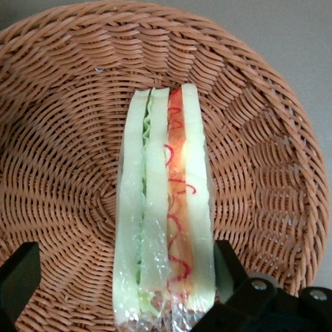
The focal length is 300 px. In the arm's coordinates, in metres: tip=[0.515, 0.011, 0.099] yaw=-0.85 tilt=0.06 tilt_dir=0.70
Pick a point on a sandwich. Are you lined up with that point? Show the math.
Sandwich: pixel (167, 218)
Where the gripper would land: (146, 247)
Offset right in the image ≈ 0.012 m
Offset up in the image ≈ 0.019 m
Image right, in the arm's axes = (cos(yaw), sin(yaw)) = (cos(-0.85), sin(-0.85)) = (0.660, -0.751)
Image up, in the arm's axes = (-sin(yaw), cos(yaw)) = (0.751, 0.660)
Move = offset right × image right + offset up × image up = 0.012 × (0.660, -0.751) + 0.019 × (0.751, 0.660) = (0.022, 0.004) m
Goal = tip + move = (0.515, 0.011) + (0.022, 0.004) = (0.537, 0.015) m
Length of the move = √(0.022² + 0.004²) = 0.022 m
Lined up (within 0.02 m)? 0.022 ≥ 0.02, so no
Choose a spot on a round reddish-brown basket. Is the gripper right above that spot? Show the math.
Round reddish-brown basket: pixel (36, 132)
Where the gripper would land: (146, 247)
Offset right in the image ≈ -0.093 m
Offset up in the image ≈ 0.061 m
Image right, in the arm's axes = (cos(yaw), sin(yaw)) = (cos(-0.85), sin(-0.85)) = (0.660, -0.751)
Image up, in the arm's axes = (-sin(yaw), cos(yaw)) = (0.751, 0.660)
Move = offset right × image right + offset up × image up = -0.093 × (0.660, -0.751) + 0.061 × (0.751, 0.660) = (-0.016, 0.110) m
Goal = tip + move = (0.515, 0.011) + (-0.016, 0.110) = (0.499, 0.121) m
Length of the move = √((-0.016)² + 0.110²) = 0.111 m
Lined up (within 0.02 m)? 0.111 ≥ 0.02, so no
